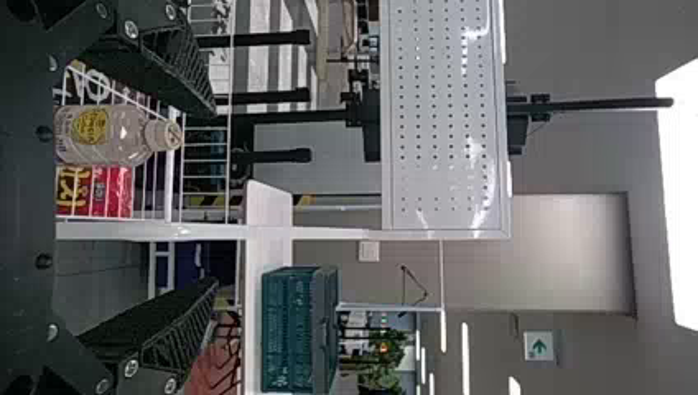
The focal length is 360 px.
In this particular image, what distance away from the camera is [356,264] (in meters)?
2.20

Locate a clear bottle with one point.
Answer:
[107,137]

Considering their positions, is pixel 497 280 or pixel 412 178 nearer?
pixel 412 178

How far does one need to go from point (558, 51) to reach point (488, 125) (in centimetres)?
288.7

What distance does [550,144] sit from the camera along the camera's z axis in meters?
2.72

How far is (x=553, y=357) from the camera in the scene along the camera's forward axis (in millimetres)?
2957

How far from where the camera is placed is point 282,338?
1.32m

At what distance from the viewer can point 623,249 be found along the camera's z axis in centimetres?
208.2

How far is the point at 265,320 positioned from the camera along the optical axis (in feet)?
4.36

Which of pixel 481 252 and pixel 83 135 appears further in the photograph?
pixel 481 252

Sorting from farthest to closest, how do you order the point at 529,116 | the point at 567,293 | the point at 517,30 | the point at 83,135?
the point at 517,30 > the point at 567,293 > the point at 529,116 > the point at 83,135

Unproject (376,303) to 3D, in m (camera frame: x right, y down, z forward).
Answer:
(0.131, 0.649, 2.153)

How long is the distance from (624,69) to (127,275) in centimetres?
300.2

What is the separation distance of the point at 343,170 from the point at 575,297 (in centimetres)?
157.8

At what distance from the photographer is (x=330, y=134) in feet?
7.69

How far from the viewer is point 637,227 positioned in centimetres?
206.5

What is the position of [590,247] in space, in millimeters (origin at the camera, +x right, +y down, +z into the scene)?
(1397, 307, 2100)

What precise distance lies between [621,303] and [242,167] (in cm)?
242.6
